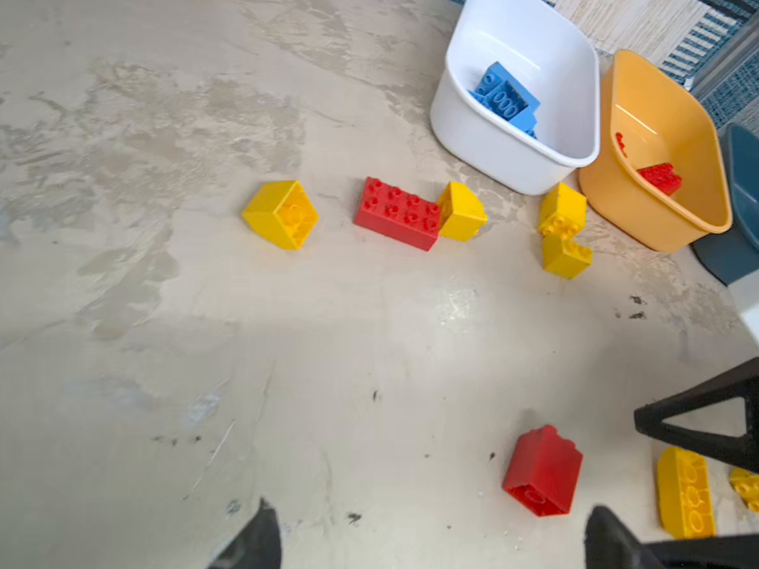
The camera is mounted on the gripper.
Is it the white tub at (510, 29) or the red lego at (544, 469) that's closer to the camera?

The red lego.

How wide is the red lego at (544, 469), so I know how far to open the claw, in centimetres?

4.1cm.

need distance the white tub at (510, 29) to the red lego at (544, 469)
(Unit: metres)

0.471m.

